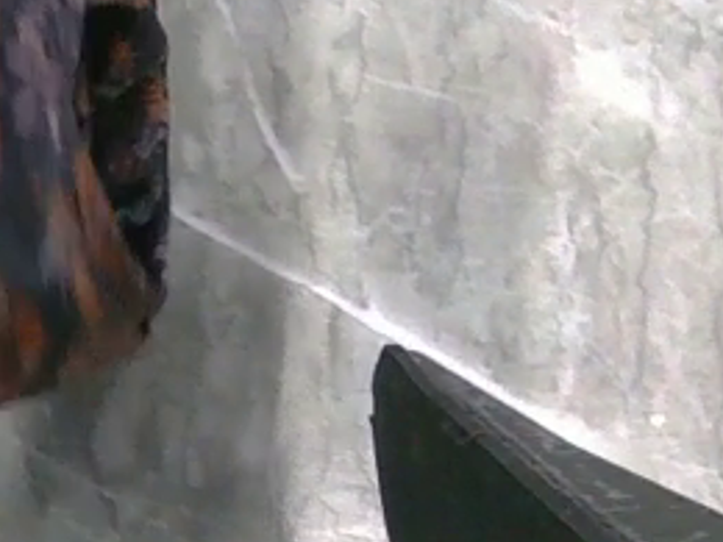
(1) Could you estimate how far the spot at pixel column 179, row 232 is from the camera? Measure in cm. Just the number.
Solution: 17.7
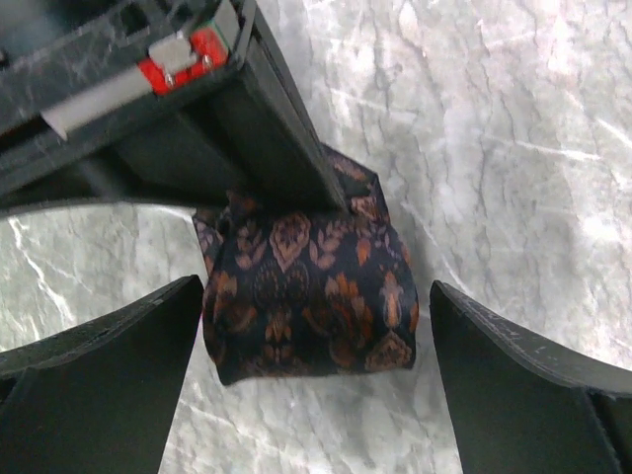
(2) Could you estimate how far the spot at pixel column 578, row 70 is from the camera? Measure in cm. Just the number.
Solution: 16.2
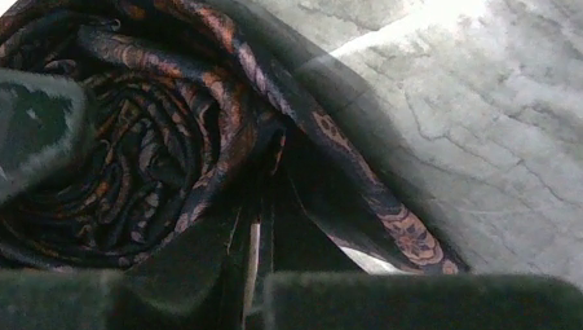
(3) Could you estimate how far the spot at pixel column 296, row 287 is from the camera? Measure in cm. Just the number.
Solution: 3.4
